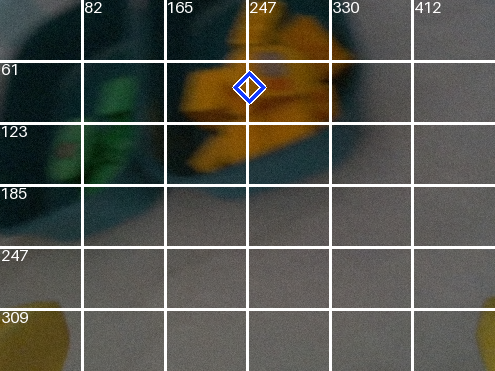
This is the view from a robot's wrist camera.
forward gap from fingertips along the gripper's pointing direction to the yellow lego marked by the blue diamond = 8 inches.
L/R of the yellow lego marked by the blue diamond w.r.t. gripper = Left.
